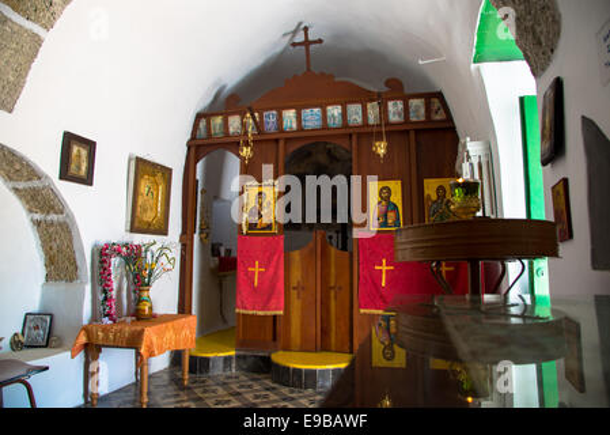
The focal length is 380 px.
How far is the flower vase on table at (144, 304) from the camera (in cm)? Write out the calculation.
Opposite edges: (144, 286), (144, 319)
Actual size ≈ 36.0 cm
Size in the image = 319 − 286 = 33 px
Distance from the camera = focal length × actual size ÷ size in the image = 380 × 36.0 ÷ 33 = 414.5 cm
